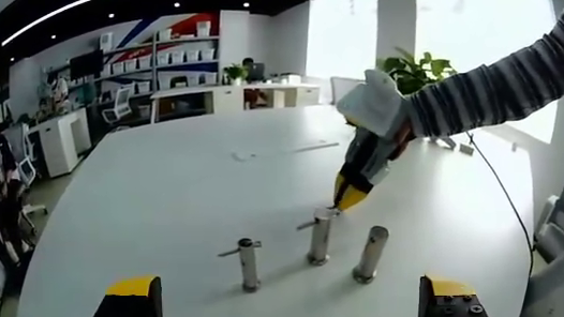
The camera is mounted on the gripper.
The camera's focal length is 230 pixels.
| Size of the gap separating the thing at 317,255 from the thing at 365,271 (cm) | 3.1 |
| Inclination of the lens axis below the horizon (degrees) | 22 |
